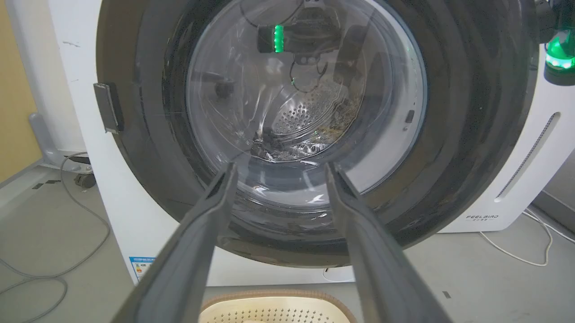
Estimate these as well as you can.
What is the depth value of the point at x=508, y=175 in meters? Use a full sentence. The picture puts the point at x=508, y=175 at a depth of 0.644 m.
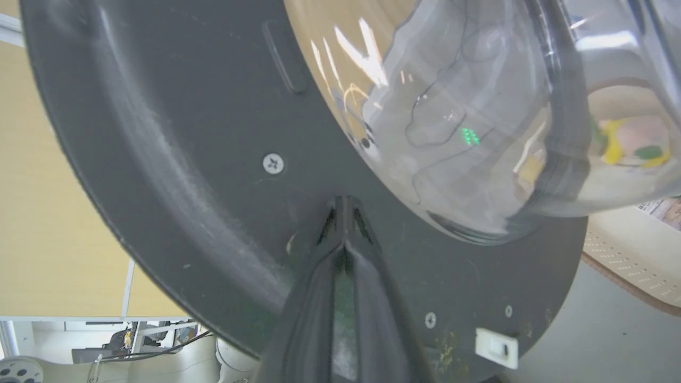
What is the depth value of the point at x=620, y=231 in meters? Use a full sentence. The picture puts the point at x=620, y=231 at a depth of 0.414 m.
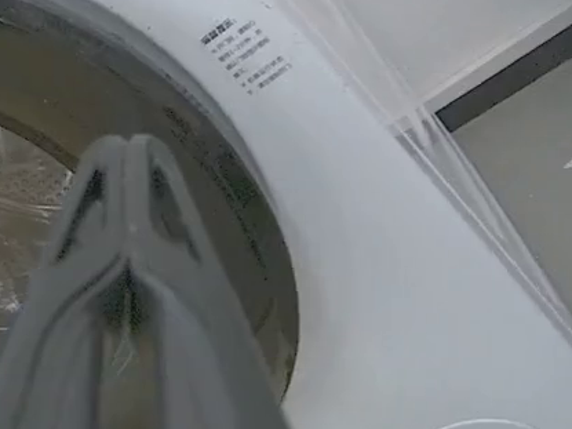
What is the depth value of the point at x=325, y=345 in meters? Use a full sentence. The picture puts the point at x=325, y=345 at a depth of 0.510 m.
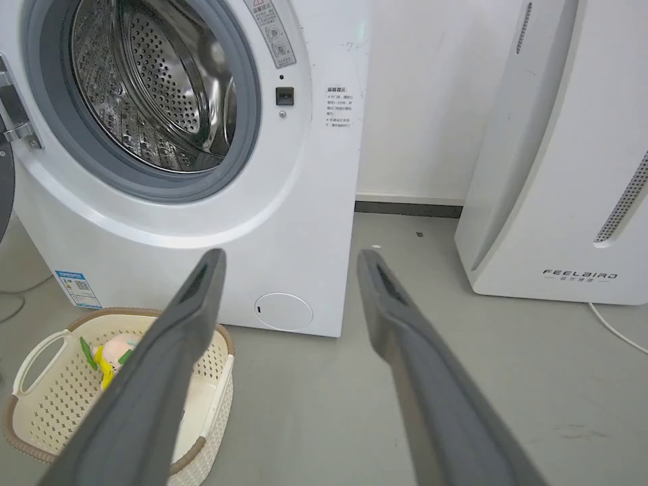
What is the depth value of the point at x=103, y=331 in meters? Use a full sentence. The picture puts the point at x=103, y=331 at a depth of 0.539 m.
